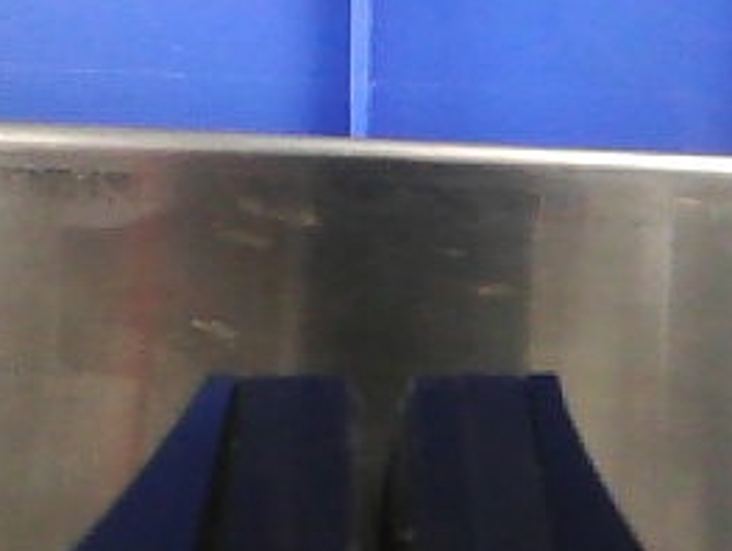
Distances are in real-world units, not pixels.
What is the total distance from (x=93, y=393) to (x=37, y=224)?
0.087 ft

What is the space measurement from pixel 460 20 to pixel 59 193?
0.218ft

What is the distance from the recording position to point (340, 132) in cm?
21.4

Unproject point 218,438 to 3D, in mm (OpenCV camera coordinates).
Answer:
(-11, 12, 103)

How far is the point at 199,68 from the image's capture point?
0.710 feet

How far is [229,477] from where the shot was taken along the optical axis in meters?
0.098

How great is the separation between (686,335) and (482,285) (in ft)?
0.098

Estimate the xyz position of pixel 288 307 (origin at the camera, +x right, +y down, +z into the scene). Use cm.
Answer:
(-1.2, 0.5, 20.9)

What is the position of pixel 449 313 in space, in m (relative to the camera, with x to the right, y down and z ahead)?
(0.012, 0.005, 0.207)

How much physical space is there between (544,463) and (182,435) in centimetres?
2.6

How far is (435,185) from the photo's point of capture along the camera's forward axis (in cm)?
20.2

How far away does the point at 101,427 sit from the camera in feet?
0.692

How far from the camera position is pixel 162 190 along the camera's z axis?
20.5 centimetres

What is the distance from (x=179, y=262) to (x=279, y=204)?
1.7cm

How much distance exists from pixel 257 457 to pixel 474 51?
0.414ft

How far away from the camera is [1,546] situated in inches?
8.47

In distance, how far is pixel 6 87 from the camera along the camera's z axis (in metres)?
0.217

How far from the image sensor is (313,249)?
8.12 inches
